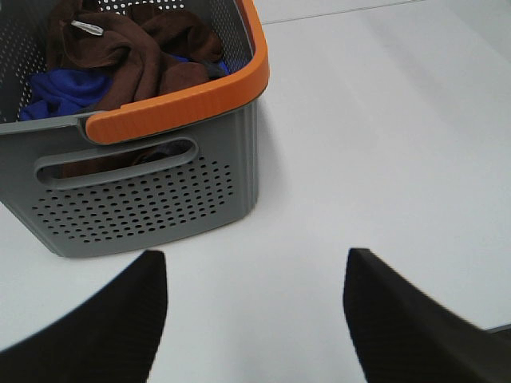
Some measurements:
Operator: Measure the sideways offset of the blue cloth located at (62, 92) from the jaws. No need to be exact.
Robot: Roughly 21 cm left.
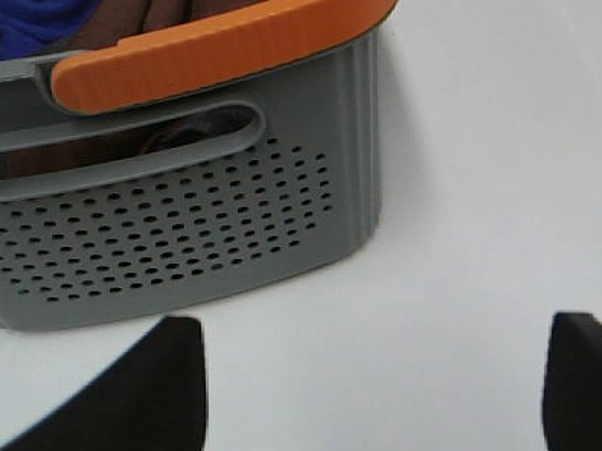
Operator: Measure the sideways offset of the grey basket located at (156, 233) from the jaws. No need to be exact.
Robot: Roughly 10 cm left.
